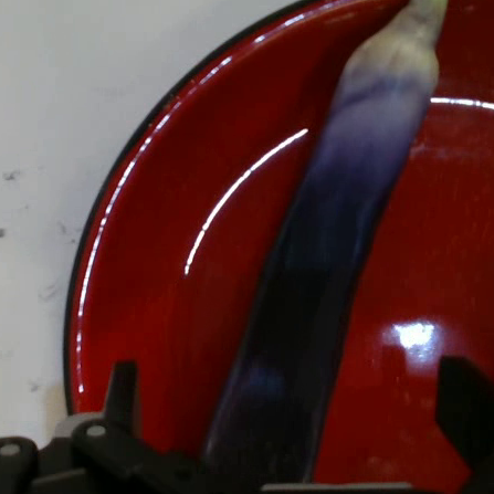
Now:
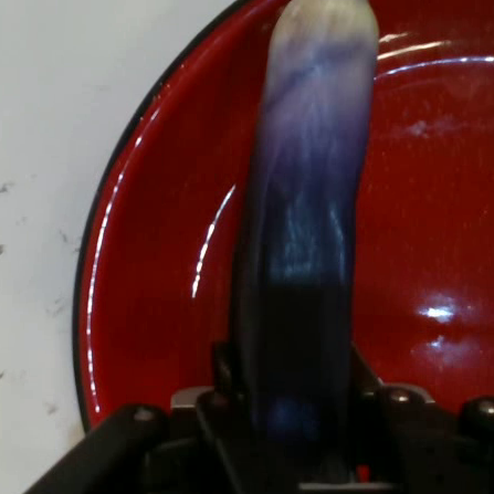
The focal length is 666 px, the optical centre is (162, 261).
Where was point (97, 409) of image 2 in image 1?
[81, 388]
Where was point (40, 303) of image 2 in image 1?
[35, 286]
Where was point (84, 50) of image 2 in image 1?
[97, 49]
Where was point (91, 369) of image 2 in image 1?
[78, 351]
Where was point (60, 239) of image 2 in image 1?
[59, 229]
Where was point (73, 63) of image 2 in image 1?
[86, 61]
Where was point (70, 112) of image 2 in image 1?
[79, 107]
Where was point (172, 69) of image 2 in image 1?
[180, 77]
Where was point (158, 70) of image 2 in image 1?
[166, 75]
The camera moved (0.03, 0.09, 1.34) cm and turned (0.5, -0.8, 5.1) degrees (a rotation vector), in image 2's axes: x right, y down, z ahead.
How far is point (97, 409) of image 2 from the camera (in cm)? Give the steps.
Same point in image 1: (81, 388)
Lens distortion: small
With the camera's turn undone = (81, 388) rotated by (-0.5, 0.8, -5.1) degrees = (102, 400)
Shift in y = 400 − 409 = -9 px, too small to triangulate
Estimated depth ≈ 21.4 cm
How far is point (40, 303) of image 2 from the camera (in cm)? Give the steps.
Same point in image 1: (35, 286)
Lens distortion: small
With the camera's turn undone = (35, 286) rotated by (-0.5, 0.8, -5.1) degrees = (48, 303)
Shift in x = 48 − 40 = 8 px, too small to triangulate
Estimated depth ≈ 25.3 cm
